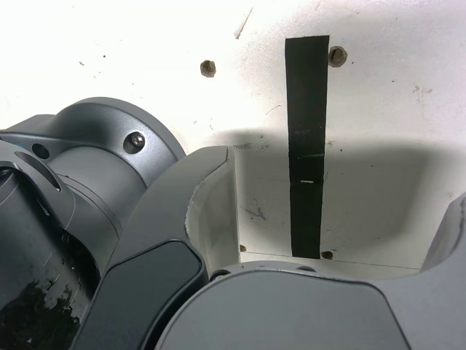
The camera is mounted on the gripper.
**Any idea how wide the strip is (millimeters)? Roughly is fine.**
Approximately 20 millimetres.

